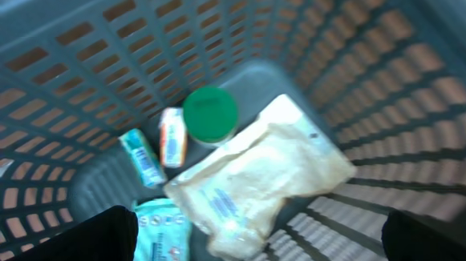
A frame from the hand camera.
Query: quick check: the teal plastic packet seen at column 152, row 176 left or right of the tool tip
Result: left
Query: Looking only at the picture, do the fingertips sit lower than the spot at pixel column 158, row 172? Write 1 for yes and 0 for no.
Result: 1
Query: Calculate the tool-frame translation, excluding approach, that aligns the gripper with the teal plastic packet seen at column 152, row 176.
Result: 129 millimeters left; 119 millimeters down
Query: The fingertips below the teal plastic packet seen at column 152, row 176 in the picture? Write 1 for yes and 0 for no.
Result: 1
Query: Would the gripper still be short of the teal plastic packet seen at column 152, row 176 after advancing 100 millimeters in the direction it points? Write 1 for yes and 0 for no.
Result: 1
